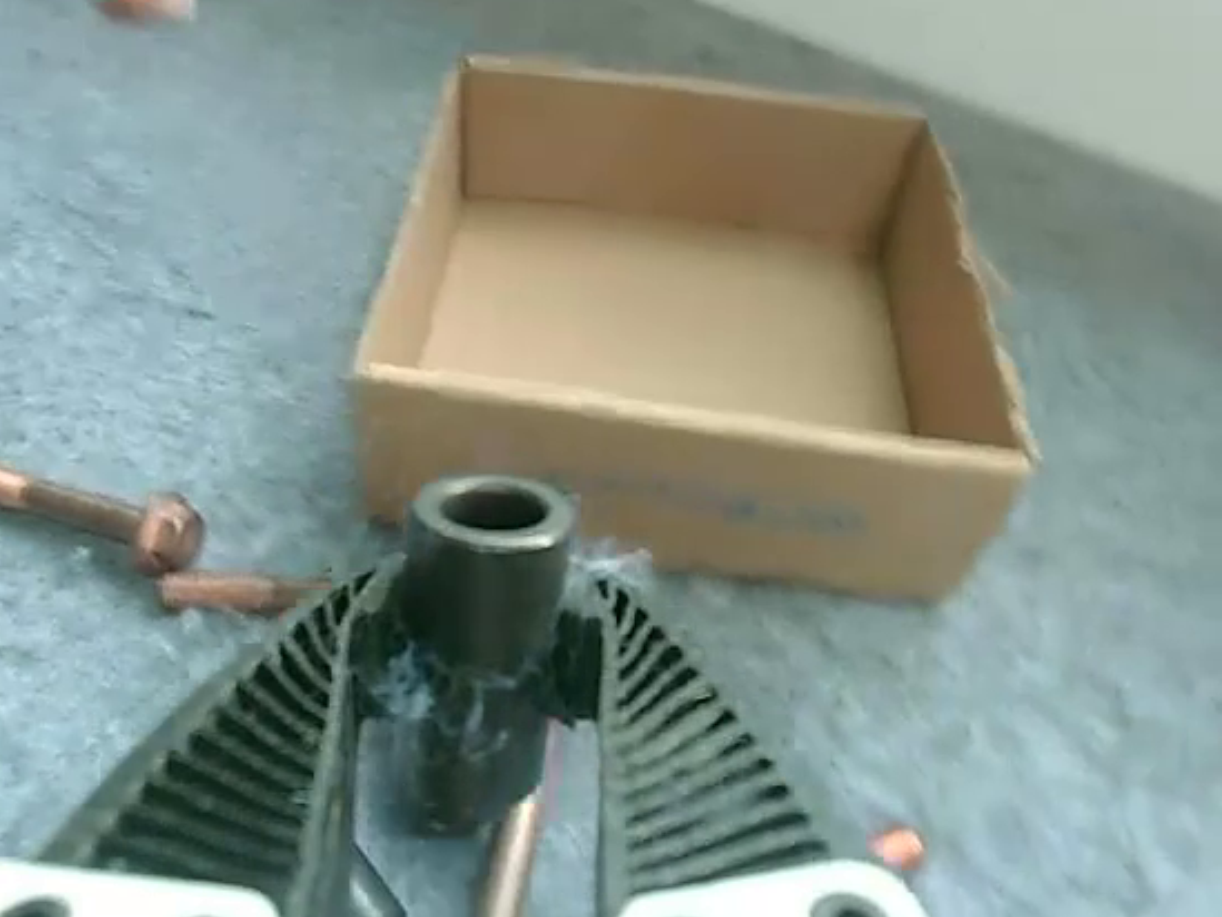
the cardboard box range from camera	0.332 meters
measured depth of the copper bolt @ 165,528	0.245 meters
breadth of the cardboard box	0.158 meters
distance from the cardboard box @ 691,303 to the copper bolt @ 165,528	0.177 meters
